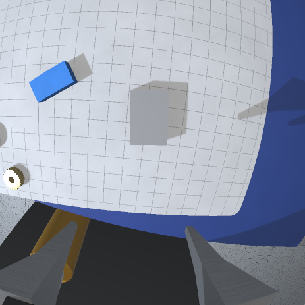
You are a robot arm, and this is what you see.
the gear fingertip range = 20.0 centimeters
forward reach from fingertips to the block at 149,117 = 10.7 centimeters
side offset from the gripper to the block at 149,117 = right by 1.7 centimeters
